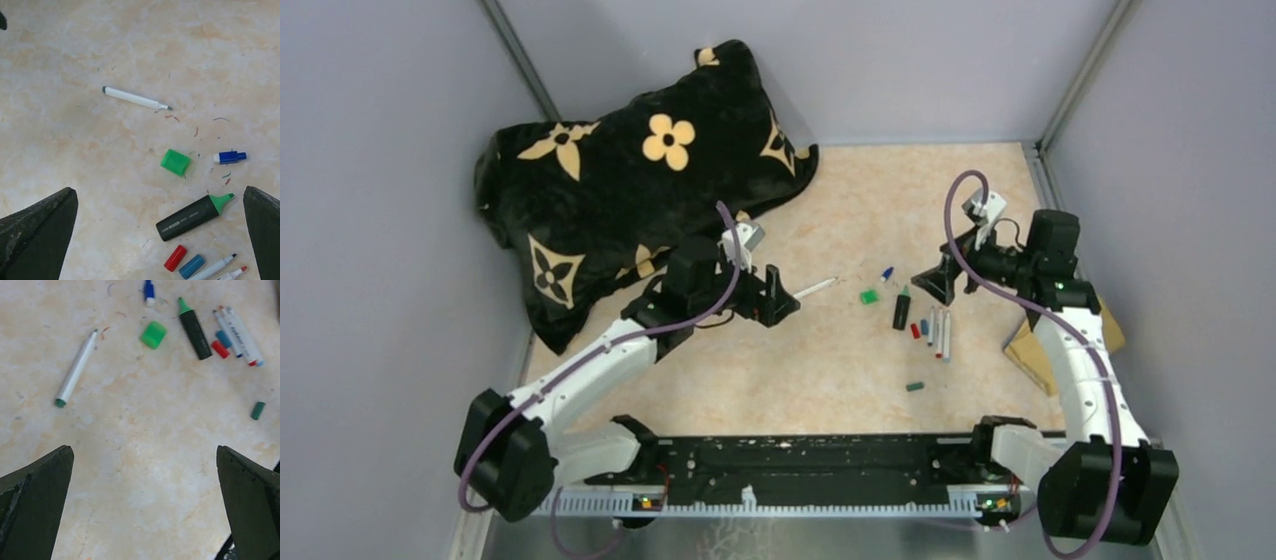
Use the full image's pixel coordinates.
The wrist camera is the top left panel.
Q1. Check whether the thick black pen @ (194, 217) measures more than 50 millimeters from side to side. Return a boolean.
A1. False

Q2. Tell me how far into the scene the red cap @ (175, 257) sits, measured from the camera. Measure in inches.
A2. 12.5 inches

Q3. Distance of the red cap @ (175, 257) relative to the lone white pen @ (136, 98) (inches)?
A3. 8.8 inches

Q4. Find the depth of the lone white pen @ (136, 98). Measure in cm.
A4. 40.1 centimeters

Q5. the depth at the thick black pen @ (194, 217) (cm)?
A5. 32.2 centimeters

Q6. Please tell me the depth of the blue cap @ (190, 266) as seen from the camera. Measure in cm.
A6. 31.2 centimeters

